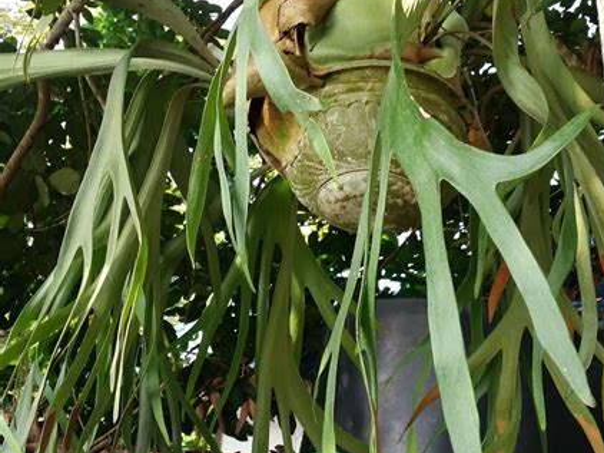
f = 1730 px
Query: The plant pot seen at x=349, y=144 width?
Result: ~0.7 ft
